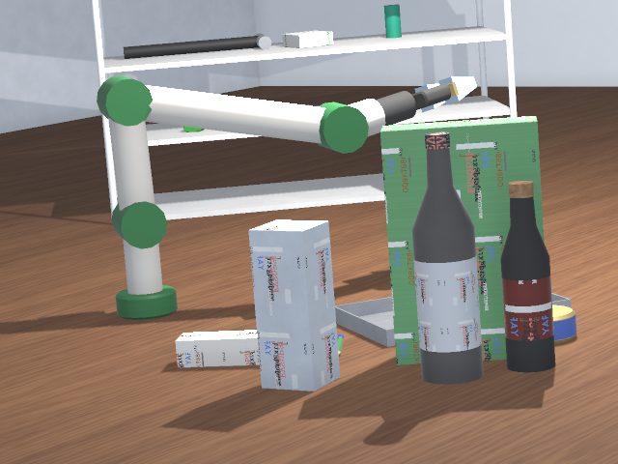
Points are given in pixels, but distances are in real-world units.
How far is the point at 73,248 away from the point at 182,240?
0.201 metres

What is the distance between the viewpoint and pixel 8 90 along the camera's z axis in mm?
5475

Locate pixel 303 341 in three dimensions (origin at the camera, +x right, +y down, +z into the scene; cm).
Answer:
(-0.6, 13.3, 222.8)

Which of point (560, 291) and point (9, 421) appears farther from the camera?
point (560, 291)

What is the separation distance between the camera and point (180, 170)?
4.333 metres

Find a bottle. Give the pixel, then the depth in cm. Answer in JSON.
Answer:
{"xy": [446, 275], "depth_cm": 219.8}

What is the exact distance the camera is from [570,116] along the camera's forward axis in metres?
4.798

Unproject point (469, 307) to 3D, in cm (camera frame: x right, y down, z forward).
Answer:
(19.4, 9.2, 221.3)

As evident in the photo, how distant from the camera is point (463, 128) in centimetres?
226.9

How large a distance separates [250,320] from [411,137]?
1.646ft

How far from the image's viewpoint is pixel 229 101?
2684mm

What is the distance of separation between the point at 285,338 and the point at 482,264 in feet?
0.880

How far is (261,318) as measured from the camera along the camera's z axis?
88.64 inches

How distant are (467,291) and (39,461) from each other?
21.77 inches

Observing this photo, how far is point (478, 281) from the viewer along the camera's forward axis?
7.550ft

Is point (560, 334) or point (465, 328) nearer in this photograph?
point (465, 328)

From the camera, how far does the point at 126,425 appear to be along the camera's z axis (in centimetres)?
214.8

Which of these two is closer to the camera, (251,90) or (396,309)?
(396,309)
